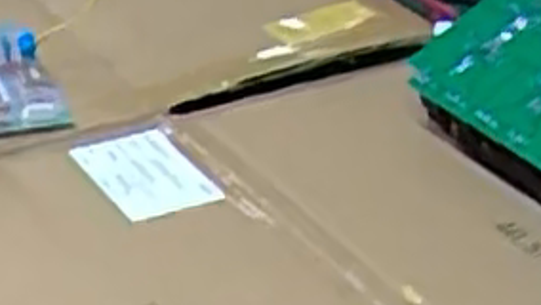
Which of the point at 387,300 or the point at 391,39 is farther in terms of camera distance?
the point at 391,39

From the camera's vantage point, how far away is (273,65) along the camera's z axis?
0.70 meters

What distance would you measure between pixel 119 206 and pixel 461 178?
17.2 centimetres

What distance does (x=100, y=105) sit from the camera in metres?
0.66

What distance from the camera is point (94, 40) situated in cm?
71.9

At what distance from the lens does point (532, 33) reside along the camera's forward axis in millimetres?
662

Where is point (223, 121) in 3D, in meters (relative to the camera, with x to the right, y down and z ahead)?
(-0.025, -0.017, 0.668)

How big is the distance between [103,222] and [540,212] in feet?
0.68

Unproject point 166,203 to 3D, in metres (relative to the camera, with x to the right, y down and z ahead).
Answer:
(-0.049, 0.024, 0.594)

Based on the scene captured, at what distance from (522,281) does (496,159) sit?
0.10 meters

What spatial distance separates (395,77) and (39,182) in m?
0.23

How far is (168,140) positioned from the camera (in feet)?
2.07

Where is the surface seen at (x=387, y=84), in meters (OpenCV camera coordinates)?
(0.067, -0.039, 0.715)

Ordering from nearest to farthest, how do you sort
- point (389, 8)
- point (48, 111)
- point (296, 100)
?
point (48, 111), point (296, 100), point (389, 8)

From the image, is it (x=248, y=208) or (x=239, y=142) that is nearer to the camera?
(x=248, y=208)

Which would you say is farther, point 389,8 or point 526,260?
point 389,8

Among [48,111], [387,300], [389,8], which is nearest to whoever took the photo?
[387,300]

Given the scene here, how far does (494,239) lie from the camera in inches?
22.89

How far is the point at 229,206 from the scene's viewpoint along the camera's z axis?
1.932 feet

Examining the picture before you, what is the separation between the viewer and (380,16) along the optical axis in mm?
768

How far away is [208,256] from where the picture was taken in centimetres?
54.9

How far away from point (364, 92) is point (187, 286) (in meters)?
0.23

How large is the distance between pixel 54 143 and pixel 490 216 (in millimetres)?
217
